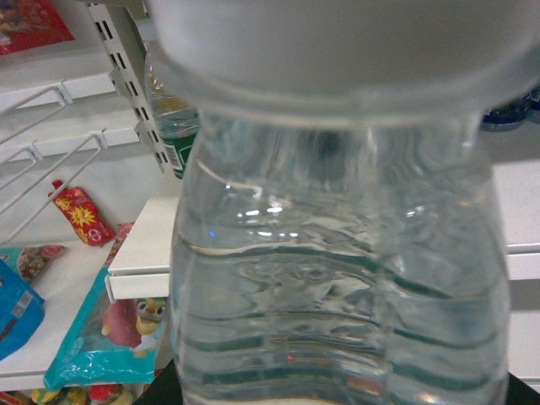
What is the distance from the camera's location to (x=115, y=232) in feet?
2.71

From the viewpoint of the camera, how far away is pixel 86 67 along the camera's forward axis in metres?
0.58

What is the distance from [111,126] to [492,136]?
0.65m

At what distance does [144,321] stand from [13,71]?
492 mm

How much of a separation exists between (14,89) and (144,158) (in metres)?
0.24

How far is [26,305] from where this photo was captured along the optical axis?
64.8 centimetres

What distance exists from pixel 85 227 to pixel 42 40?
423 millimetres

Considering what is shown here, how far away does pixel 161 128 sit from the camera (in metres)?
0.36

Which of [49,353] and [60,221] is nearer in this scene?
[49,353]

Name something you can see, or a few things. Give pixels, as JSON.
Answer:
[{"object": "clear ribbed plastic water bottle", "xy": [337, 279]}]

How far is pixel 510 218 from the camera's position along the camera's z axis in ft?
1.12

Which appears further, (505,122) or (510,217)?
(505,122)

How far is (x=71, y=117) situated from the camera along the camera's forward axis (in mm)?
635

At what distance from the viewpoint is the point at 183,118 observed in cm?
34.8

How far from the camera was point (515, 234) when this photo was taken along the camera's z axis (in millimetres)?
326

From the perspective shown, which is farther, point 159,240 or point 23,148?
point 23,148

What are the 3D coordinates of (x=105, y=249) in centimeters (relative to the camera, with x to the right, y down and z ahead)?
(-40.8, 9.2, 80.5)

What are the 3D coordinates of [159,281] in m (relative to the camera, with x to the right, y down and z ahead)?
(-0.131, 0.080, 0.379)
